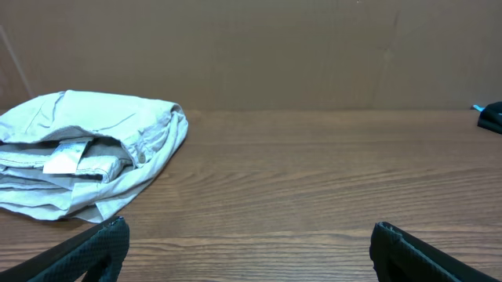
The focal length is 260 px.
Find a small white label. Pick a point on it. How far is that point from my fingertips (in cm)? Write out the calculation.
Where the fingertips would meet: at (249, 231), depth ≈ 9.5 cm
Small white label: at (61, 164), depth ≈ 33.2 cm
Ahead = object depth - fingertip depth = 33.2 - 9.5 = 23.7 cm
Right of the fingertips ≈ -25.0 cm
Down from the fingertips ≈ -0.4 cm
Distance = sqrt(ahead^2 + right^2 + down^2) = sqrt(23.7^2 + (-25.0)^2 + (-0.4)^2) = 34.5 cm
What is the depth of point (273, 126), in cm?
55.0
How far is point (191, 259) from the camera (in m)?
0.270
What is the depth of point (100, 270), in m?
0.082
